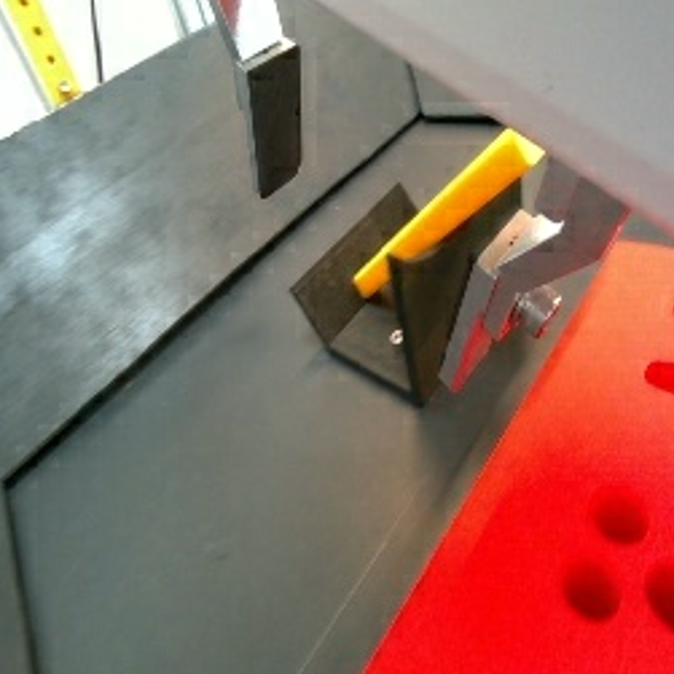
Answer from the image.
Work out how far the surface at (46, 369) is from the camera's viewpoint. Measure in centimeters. 32.7cm
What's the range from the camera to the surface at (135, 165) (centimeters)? 39.4cm
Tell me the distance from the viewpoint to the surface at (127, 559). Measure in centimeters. 23.3cm
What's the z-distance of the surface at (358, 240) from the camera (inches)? 12.4in
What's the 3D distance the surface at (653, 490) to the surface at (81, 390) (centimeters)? 36.2cm
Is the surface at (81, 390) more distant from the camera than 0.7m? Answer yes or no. no
